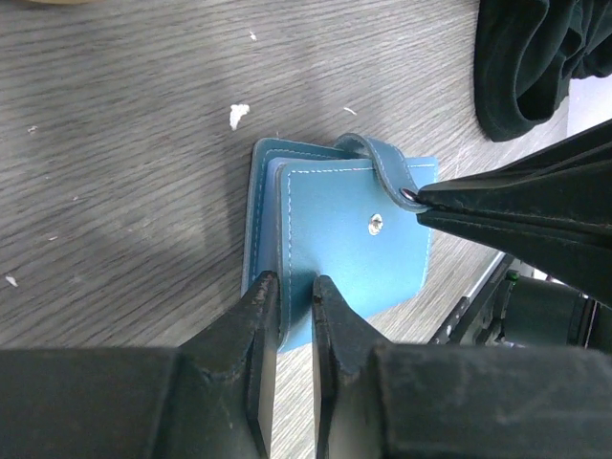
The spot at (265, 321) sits 99 millimeters from the camera.
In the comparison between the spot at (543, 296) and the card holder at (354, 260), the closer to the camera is the card holder at (354, 260).
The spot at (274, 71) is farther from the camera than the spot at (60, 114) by 50 millimeters.
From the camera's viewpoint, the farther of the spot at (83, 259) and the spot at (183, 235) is the spot at (183, 235).
